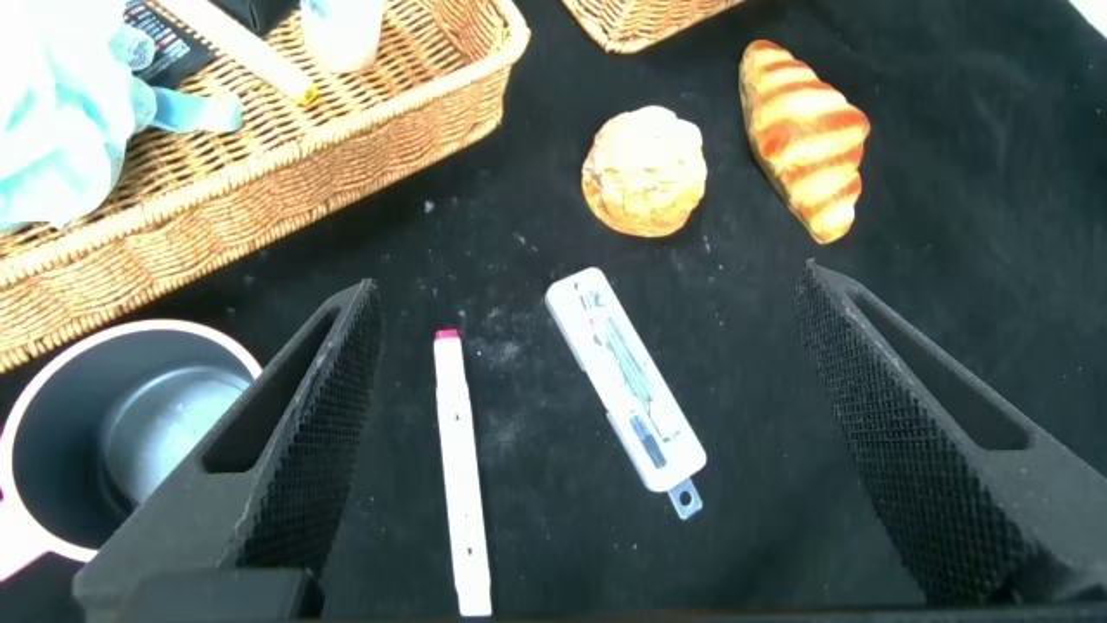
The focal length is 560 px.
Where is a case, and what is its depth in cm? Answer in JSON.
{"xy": [627, 393], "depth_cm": 30.2}
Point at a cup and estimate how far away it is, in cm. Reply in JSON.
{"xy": [120, 431], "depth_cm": 24.5}
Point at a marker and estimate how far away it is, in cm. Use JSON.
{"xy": [454, 468], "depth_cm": 26.7}
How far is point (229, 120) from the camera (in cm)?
28.2
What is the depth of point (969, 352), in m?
0.389
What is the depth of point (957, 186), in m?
0.443
